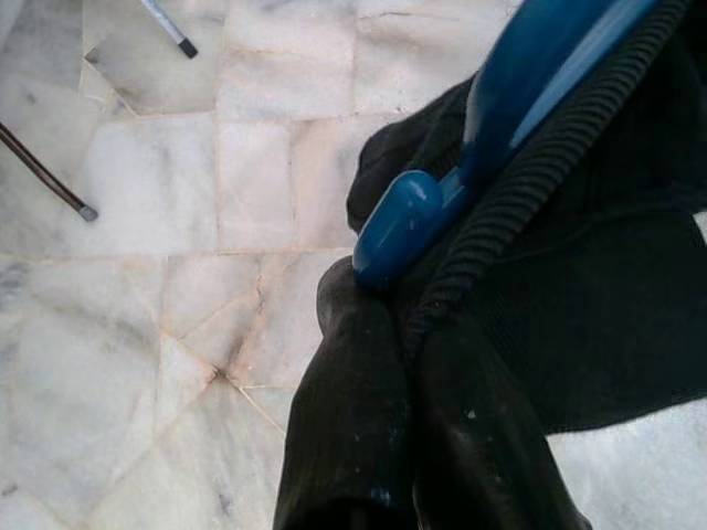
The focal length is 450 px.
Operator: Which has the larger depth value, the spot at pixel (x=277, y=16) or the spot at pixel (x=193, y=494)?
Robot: The spot at pixel (x=277, y=16).
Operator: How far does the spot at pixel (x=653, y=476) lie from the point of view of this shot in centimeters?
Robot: Somewhere near 62.8 cm.
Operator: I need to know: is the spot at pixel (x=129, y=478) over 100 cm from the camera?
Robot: no
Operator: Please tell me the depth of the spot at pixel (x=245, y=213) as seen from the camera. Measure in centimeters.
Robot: Maybe 81.3 cm.
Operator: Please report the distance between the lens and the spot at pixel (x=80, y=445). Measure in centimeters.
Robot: 80.1 cm or so.
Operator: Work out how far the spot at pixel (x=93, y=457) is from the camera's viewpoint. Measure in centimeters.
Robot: 79.2 cm from the camera.
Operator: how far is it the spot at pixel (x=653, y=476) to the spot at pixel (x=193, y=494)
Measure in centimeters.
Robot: My estimate is 70.7 cm.
